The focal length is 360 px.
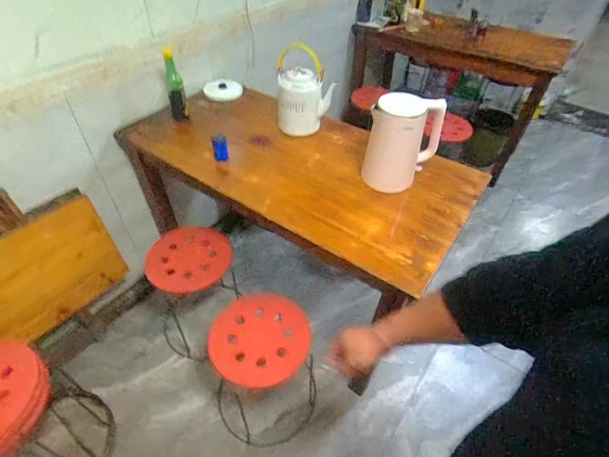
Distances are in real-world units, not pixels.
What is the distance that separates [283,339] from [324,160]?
1.790 ft

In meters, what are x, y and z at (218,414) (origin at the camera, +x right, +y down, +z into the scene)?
(-0.300, 0.645, 1.257)

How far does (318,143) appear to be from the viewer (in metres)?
1.133

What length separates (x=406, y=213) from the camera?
0.969 metres

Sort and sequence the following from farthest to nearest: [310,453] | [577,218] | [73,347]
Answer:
[577,218] > [73,347] > [310,453]

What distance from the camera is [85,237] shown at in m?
1.212

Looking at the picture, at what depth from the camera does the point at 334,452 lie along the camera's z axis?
3.858 ft

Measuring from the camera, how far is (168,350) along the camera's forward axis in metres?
1.397

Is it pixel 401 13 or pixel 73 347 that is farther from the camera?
pixel 73 347

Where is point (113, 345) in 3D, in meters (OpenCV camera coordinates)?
(-0.709, 0.437, 1.348)

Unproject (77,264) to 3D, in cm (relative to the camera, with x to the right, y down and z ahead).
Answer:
(-77.0, 12.3, 123.1)

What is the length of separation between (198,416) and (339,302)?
69.3 cm

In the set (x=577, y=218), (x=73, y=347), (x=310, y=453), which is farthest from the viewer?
(x=577, y=218)

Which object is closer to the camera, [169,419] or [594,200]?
[169,419]

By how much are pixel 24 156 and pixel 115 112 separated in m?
0.271

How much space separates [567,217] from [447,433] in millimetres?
1140

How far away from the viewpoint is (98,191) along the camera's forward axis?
1207mm

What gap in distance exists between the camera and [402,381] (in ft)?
4.361

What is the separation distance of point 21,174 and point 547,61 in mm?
1807

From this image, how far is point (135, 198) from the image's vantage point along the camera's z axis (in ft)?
4.357

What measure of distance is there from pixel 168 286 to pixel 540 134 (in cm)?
183.8

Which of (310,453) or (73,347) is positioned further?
(73,347)

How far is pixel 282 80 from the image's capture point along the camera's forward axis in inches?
42.46
